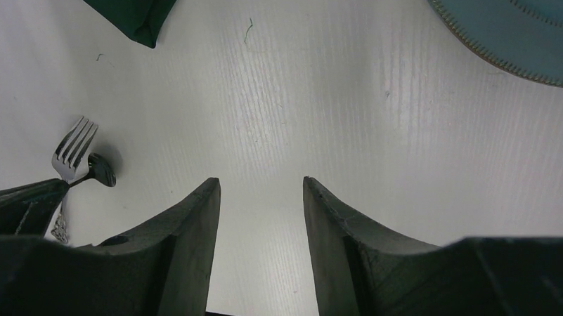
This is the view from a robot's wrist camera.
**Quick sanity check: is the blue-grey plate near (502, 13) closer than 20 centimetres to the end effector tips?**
Yes

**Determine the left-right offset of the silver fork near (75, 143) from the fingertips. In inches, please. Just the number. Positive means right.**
-7.2

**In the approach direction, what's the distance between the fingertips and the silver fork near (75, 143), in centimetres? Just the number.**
10.9

